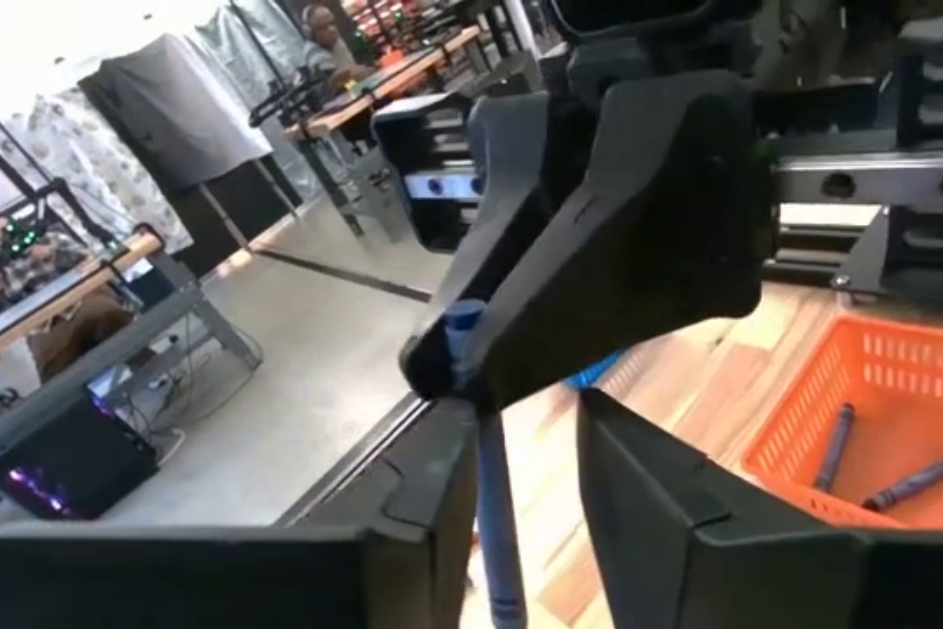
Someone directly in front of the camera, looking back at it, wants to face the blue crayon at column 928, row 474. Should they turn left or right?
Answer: left
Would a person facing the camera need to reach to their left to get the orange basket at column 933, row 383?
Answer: yes
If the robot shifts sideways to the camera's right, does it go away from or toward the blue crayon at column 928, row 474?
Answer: toward
